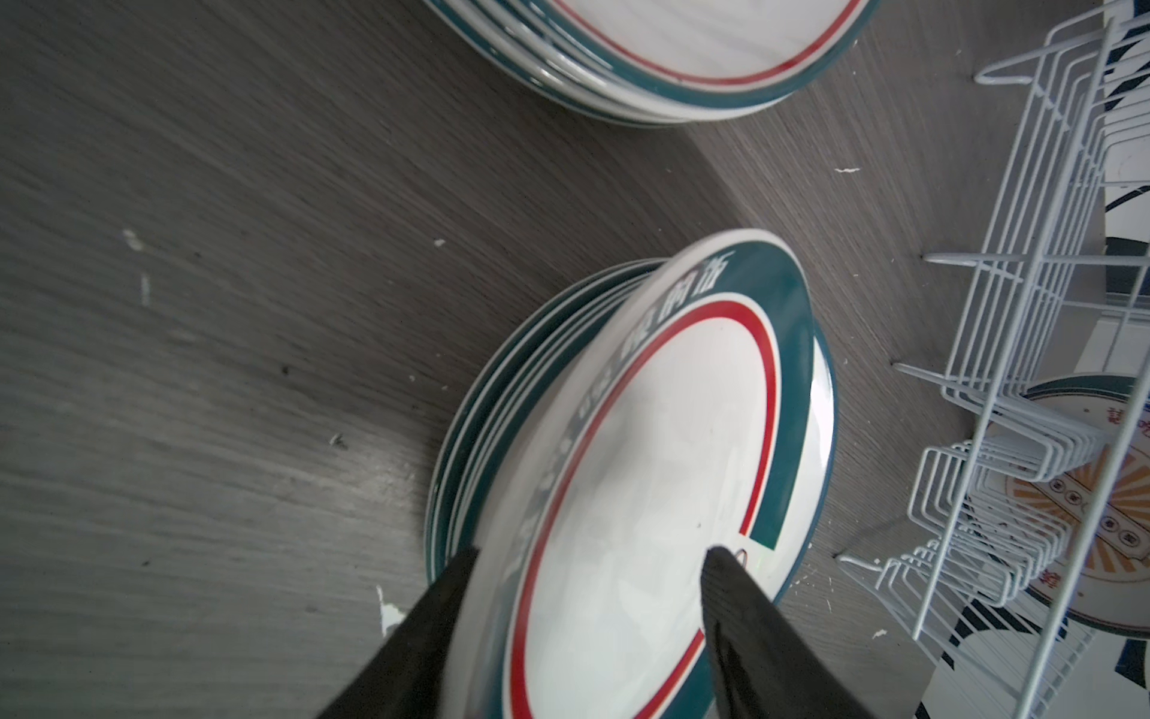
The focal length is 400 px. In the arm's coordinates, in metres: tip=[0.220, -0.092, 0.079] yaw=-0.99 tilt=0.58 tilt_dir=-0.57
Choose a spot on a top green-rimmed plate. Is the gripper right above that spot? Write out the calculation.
Top green-rimmed plate: at (654, 465)
Going straight down, the gripper lands at: (494, 452)
Offset right in the image ≈ 0.046 m
Offset up in the image ≈ -0.001 m
Image right, in the arm's axes = (cos(yaw), sin(yaw)) = (cos(-0.99), sin(-0.99)) = (0.549, -0.836)
Image up, in the arm's axes = (-sin(yaw), cos(yaw)) = (0.836, 0.549)
Move = offset right × image right + offset up × image up = 0.046 × (0.549, -0.836) + (-0.001) × (0.836, 0.549) = (0.024, -0.039) m
New position = tip + move = (0.220, -0.092) + (0.024, -0.039) = (0.244, -0.131) m
Length of the move = √(0.024² + (-0.039)²) = 0.046 m
Lined up (within 0.02 m)? 0.046 ≥ 0.02, so no
